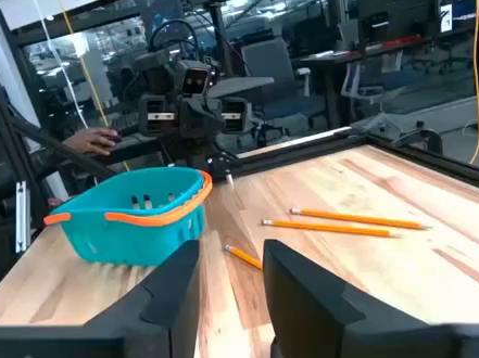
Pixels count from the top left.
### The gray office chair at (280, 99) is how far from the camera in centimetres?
About 328.0 centimeters.

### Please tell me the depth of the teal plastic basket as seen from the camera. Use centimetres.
About 43.8 centimeters.

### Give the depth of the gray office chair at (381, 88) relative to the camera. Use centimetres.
About 338.8 centimeters.

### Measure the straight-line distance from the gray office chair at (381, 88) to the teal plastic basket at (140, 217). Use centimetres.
About 363.1 centimeters.

